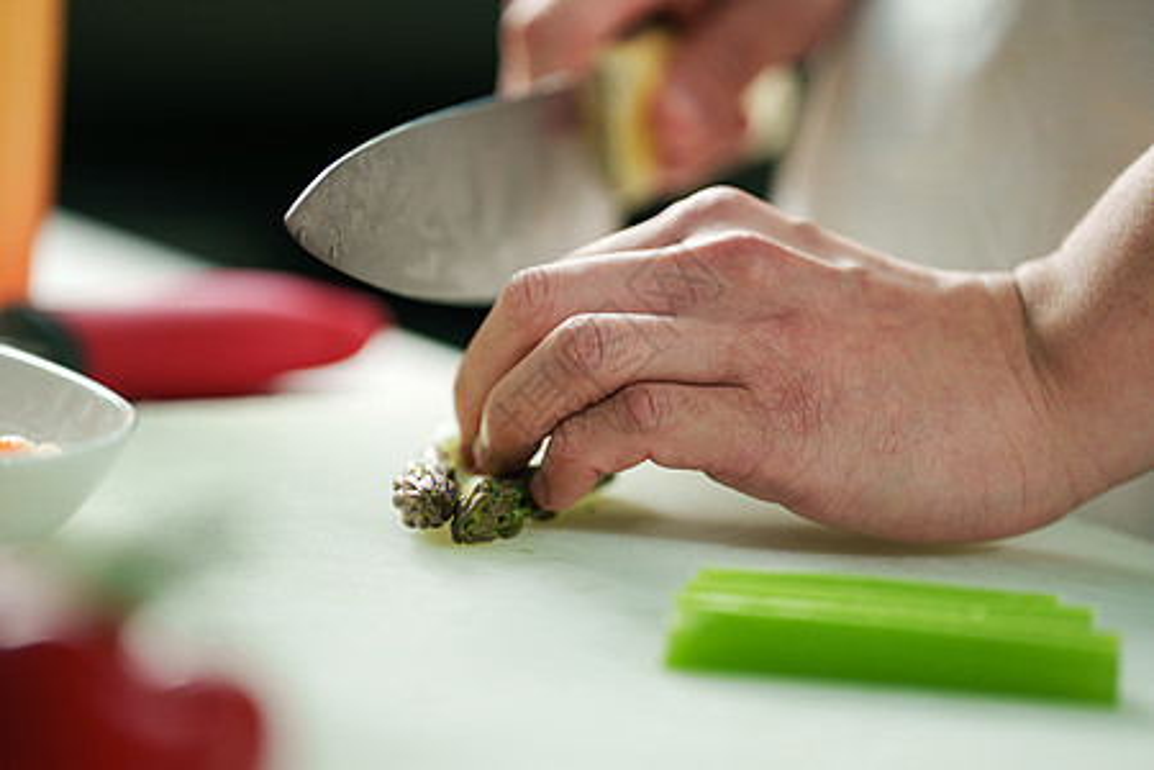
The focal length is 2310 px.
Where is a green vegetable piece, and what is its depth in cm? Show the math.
Pixel: (893, 632)
Edge pixels: (678, 617), (1114, 653)
Span in the image = √((1114 - 678)² + (653 - 617)²) = 437 px
True span ≈ 8.4 cm
Depth = focal length × true span / span in the image = 2310 × 8.4 / 437 = 44.4 cm
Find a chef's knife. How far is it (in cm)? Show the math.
Pixel: (491, 183)
Edge pixels: (316, 255), (644, 116)
Span in the image = √((644 - 316)² + (255 - 116)²) = 356 px
True span ≈ 9.9 cm
Depth = focal length × true span / span in the image = 2310 × 9.9 / 356 = 64.2 cm
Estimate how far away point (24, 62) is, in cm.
72.2
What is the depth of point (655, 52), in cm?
74.8
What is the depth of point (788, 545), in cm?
52.6
